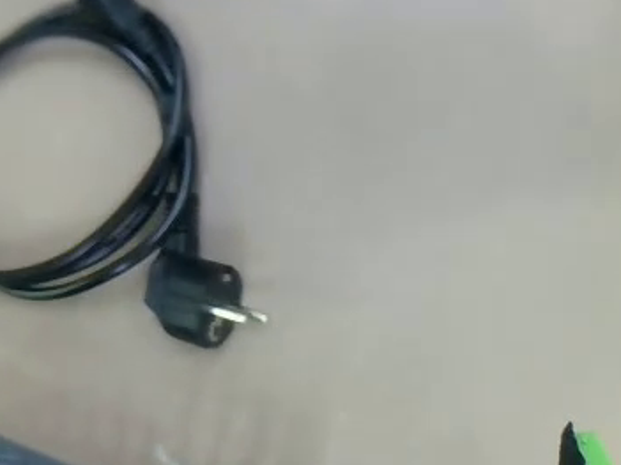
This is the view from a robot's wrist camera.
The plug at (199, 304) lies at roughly 267 mm from the camera.
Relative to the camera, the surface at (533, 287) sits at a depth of 281 mm.
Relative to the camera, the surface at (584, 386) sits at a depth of 281 mm.
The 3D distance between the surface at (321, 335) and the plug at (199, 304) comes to 60 mm.
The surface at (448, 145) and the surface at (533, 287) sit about 76 mm from each other.
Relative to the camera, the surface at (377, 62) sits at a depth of 284 mm.
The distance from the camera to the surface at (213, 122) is 293 mm.
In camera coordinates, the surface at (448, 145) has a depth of 282 mm.
